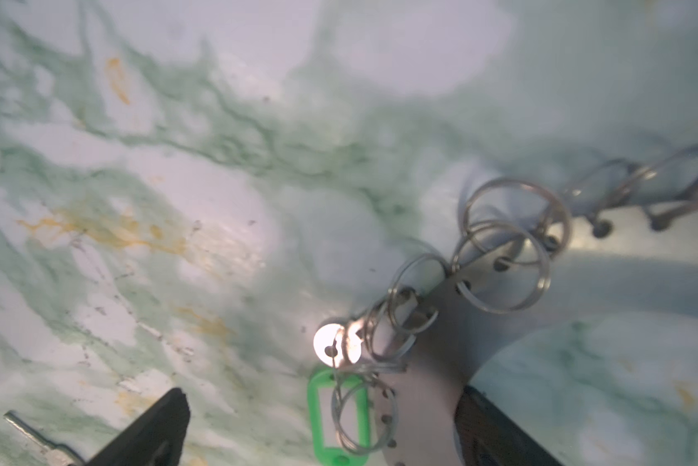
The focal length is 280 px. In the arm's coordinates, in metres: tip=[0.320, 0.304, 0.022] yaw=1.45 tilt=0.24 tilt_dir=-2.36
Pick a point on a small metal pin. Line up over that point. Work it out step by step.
Small metal pin: pixel (38, 436)
Where the gripper would land: (323, 377)
Offset right in the image ≈ -0.168 m
Offset up in the image ≈ -0.073 m
Image right, in the arm's axes = (cos(yaw), sin(yaw)) = (cos(1.45), sin(1.45)) = (0.121, 0.993)
Image up, in the arm's axes = (-sin(yaw), cos(yaw)) = (-0.993, 0.121)
Move = offset right * image right + offset up * image up = -0.168 * (0.121, 0.993) + (-0.073) * (-0.993, 0.121) = (0.052, -0.176) m
New position = tip + move = (0.320, 0.304) + (0.052, -0.176) = (0.372, 0.128) m
Distance to move = sqrt(0.052^2 + (-0.176)^2) = 0.184 m
Lined up already (within 0.02 m)? 0.184 >= 0.02, so no
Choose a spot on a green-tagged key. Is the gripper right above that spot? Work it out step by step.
Green-tagged key: pixel (338, 419)
Where the gripper would land: (323, 377)
Offset right in the image ≈ 0.006 m
Offset up in the image ≈ -0.017 m
Image right, in the arm's axes = (cos(yaw), sin(yaw)) = (cos(1.45), sin(1.45)) = (0.121, 0.993)
Image up, in the arm's axes = (-sin(yaw), cos(yaw)) = (-0.993, 0.121)
Move = offset right * image right + offset up * image up = 0.006 * (0.121, 0.993) + (-0.017) * (-0.993, 0.121) = (0.018, 0.004) m
New position = tip + move = (0.320, 0.304) + (0.018, 0.004) = (0.338, 0.308) m
Distance to move = sqrt(0.018^2 + 0.004^2) = 0.018 m
Lined up (within 0.02 m)? 0.018 < 0.02, so yes
